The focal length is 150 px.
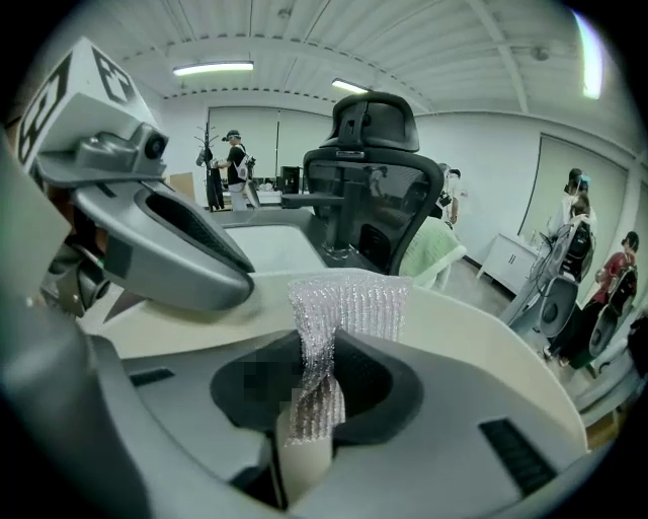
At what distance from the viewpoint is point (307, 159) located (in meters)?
0.542

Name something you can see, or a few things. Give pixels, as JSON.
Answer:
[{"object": "silver mesh scrubber", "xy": [341, 313]}]

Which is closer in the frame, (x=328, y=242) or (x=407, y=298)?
(x=407, y=298)

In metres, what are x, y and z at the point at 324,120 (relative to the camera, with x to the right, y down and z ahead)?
(0.055, -3.584, 3.235)

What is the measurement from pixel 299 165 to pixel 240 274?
4.440 metres

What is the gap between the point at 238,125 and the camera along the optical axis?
2735 mm

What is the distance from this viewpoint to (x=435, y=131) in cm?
216.4

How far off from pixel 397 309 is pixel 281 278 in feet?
0.299

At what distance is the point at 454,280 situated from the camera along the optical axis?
1.649m

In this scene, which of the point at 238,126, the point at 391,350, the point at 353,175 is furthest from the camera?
the point at 238,126

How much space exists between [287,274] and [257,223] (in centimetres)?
43.9

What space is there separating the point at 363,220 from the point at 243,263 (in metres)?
0.540

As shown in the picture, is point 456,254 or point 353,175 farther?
point 456,254

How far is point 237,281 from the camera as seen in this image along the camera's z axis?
0.241 ft

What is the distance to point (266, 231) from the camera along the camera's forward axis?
46.5cm

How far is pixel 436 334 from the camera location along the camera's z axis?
4.16 inches

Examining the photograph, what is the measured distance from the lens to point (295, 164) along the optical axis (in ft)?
12.134

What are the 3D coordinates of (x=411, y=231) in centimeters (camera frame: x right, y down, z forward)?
(28.8, -8.0, 44.9)
